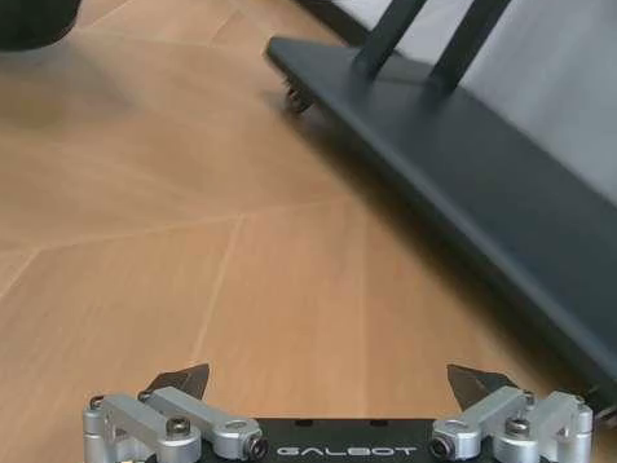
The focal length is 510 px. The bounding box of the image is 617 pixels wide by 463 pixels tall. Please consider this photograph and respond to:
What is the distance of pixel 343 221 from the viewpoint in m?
0.599

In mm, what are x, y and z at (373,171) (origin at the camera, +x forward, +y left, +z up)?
(731, -92, 85)

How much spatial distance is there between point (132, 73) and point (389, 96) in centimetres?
35.5

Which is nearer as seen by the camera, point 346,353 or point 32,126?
point 346,353

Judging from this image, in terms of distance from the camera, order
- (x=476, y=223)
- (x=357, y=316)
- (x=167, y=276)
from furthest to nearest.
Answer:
(x=476, y=223), (x=357, y=316), (x=167, y=276)

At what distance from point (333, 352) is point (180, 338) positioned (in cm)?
13.2

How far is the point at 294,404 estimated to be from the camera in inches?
14.79

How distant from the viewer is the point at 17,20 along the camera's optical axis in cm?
51.6

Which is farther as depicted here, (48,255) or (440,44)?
(440,44)

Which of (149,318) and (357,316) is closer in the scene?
(149,318)

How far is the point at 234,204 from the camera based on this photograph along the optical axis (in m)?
0.537

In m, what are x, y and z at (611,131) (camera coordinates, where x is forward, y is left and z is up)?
(0.837, -0.495, 0.164)

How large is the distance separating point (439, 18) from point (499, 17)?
0.194 m

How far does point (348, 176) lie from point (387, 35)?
21.9cm

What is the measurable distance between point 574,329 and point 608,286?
0.129m

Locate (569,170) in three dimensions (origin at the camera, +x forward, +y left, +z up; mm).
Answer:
(835, -428, 100)

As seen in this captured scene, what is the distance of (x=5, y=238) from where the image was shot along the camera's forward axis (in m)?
0.385

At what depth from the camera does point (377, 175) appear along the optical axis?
730mm

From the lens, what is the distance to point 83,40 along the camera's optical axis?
2.223 feet

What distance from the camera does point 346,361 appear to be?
0.431m

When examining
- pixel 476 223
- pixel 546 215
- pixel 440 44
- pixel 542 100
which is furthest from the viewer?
pixel 440 44

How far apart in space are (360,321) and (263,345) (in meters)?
0.111

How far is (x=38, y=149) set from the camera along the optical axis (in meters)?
0.477
